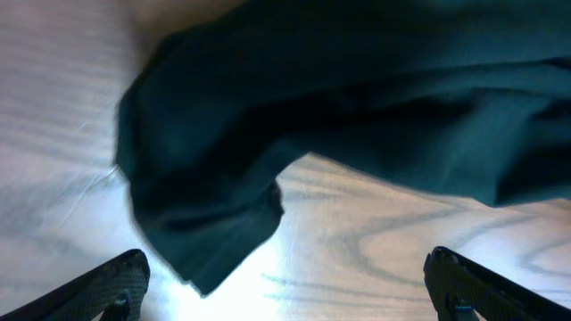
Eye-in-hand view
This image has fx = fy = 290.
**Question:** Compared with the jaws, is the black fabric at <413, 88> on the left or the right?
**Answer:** right

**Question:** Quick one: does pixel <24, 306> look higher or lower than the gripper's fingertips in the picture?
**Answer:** lower

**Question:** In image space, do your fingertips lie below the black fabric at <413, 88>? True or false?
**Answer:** true

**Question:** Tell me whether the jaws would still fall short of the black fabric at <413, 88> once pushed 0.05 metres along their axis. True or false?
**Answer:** true

